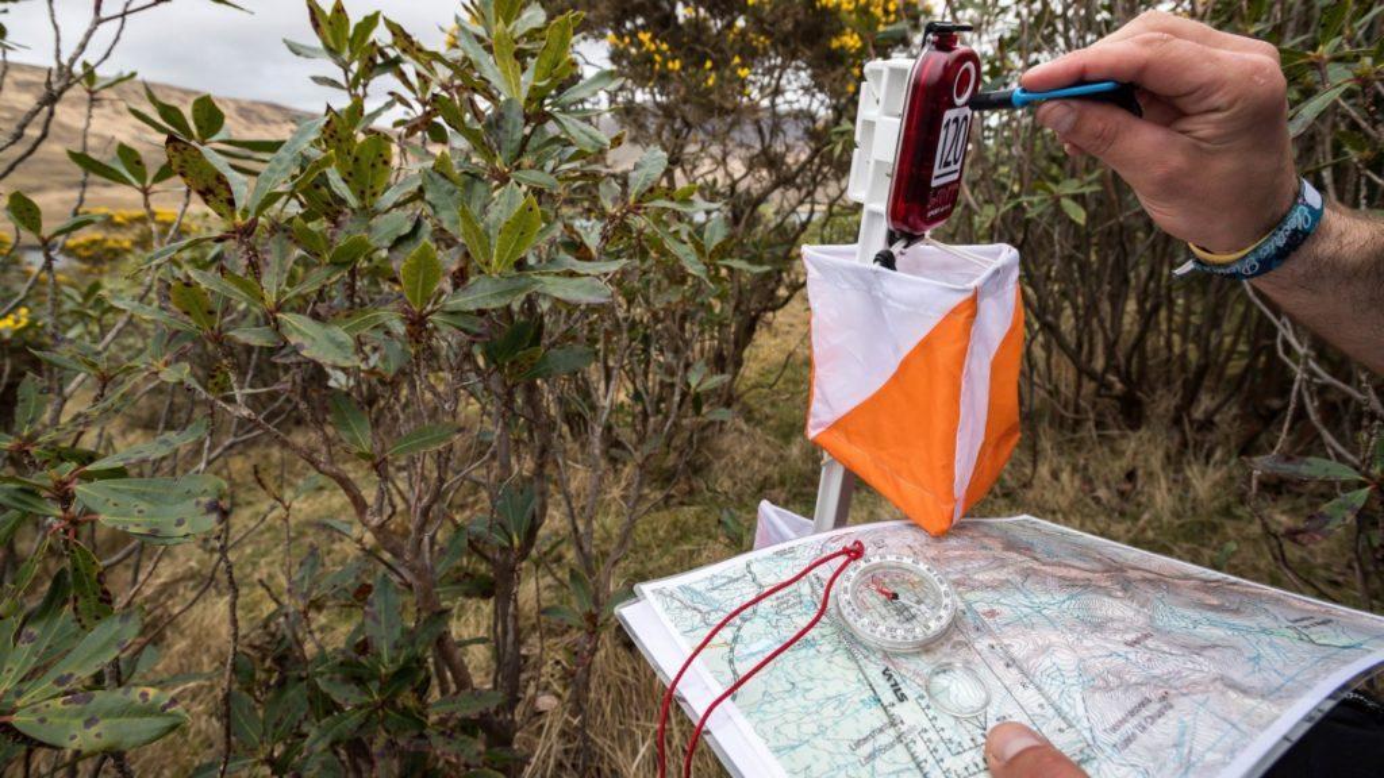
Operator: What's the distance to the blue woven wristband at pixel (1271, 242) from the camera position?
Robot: 378 millimeters
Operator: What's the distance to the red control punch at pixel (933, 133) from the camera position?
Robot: 330 millimeters
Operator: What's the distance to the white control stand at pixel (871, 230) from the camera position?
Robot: 376 millimeters
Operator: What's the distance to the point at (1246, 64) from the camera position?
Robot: 325 millimeters
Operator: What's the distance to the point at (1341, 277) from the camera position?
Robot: 396 millimeters
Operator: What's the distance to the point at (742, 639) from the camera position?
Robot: 332 millimeters
